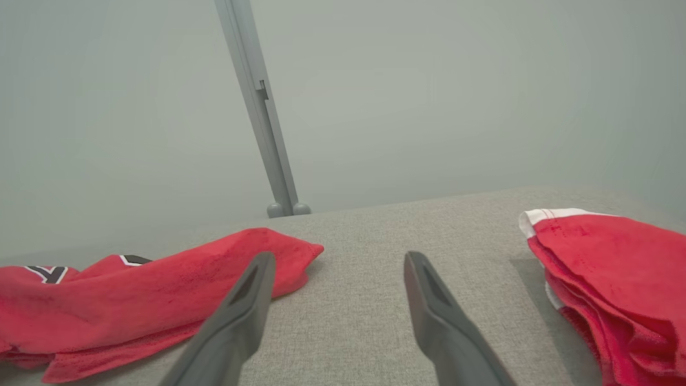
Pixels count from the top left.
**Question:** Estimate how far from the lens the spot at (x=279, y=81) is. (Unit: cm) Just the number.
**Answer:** 62.6

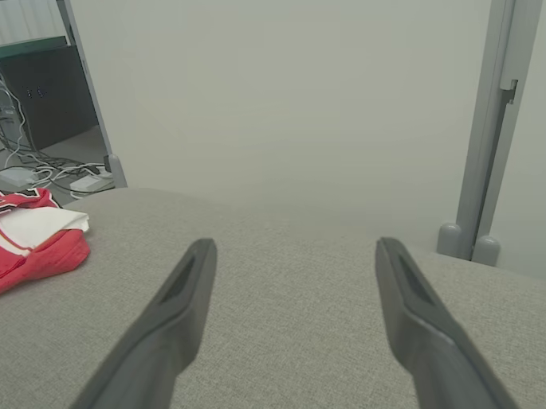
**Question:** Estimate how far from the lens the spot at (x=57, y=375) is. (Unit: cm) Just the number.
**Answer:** 30.9

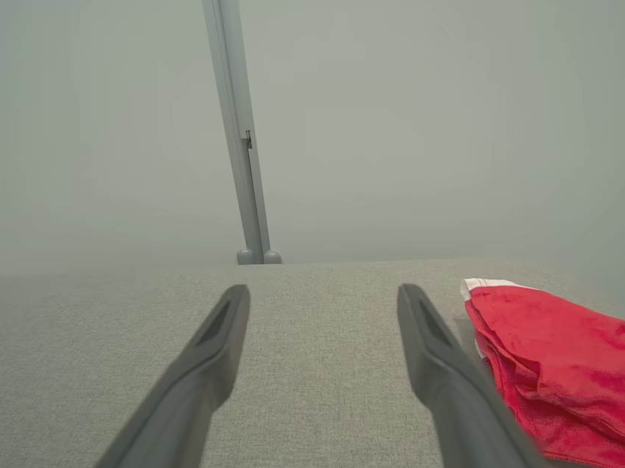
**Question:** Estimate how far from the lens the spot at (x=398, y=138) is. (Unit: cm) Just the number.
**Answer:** 70.8

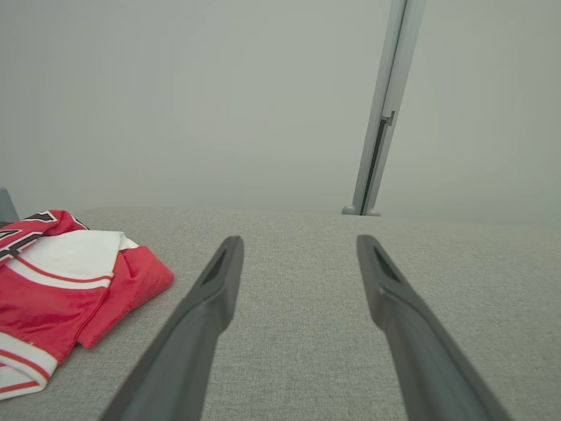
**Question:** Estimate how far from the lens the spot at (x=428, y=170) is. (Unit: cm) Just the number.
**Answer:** 73.9

